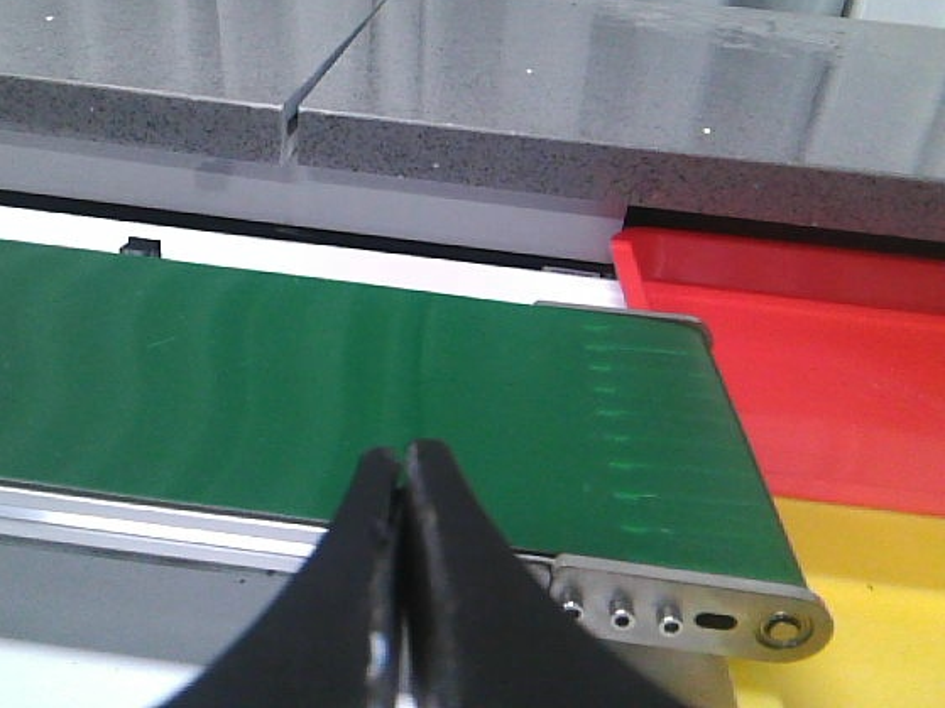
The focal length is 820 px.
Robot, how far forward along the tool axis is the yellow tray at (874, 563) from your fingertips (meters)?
0.168 m

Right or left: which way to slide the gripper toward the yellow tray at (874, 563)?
Right

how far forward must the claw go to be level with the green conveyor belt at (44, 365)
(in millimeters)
184 mm

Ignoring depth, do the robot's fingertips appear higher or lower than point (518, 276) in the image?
Lower

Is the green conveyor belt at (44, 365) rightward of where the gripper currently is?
No

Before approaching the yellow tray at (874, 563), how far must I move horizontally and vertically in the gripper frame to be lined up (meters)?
0.185 m right, 0.147 m down

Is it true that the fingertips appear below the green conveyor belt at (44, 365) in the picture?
Yes

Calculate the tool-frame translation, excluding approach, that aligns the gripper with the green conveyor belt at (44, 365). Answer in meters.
0.134 m left, 0.067 m down

